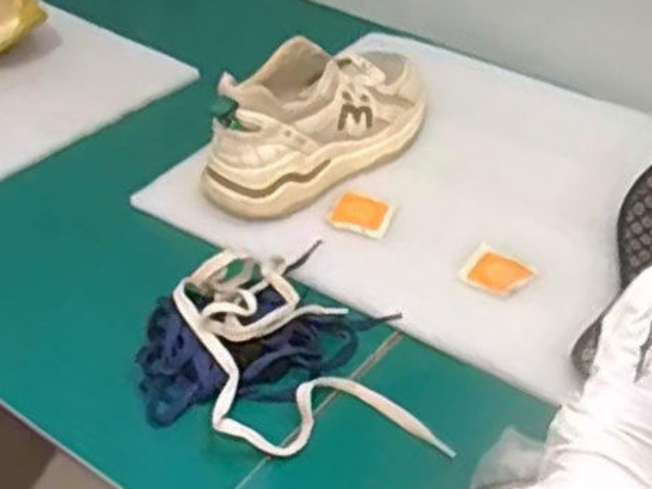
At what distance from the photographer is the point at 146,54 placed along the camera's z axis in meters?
0.935

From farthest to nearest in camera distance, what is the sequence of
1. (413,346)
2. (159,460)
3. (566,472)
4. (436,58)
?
1. (436,58)
2. (413,346)
3. (159,460)
4. (566,472)

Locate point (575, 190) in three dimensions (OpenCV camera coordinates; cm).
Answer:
(20.7, -4.5, 75.9)

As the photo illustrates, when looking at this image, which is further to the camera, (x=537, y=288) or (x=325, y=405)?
(x=537, y=288)

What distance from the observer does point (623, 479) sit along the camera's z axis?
0.360 metres

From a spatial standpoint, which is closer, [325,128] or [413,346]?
[413,346]

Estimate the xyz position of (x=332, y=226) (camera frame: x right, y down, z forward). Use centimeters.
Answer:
(0.5, -1.3, 70.8)

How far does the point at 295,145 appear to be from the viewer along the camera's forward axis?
0.707 m

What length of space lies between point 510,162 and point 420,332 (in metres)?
0.229

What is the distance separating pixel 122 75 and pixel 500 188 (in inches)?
15.94

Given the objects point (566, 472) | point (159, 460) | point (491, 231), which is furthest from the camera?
point (491, 231)

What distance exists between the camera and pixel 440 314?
2.101ft

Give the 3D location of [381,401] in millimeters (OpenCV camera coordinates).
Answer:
(35, 99, 577)

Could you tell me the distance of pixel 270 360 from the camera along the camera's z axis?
591 millimetres

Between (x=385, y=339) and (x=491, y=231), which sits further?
(x=491, y=231)

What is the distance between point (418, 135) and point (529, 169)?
0.100 metres

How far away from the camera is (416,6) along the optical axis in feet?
3.561

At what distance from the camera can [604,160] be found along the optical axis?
79.0 centimetres

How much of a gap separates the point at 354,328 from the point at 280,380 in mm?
69

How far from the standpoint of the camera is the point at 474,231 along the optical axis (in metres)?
0.716

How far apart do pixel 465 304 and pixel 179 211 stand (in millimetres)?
249

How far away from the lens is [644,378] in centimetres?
40.1

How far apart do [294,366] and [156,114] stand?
0.375 meters
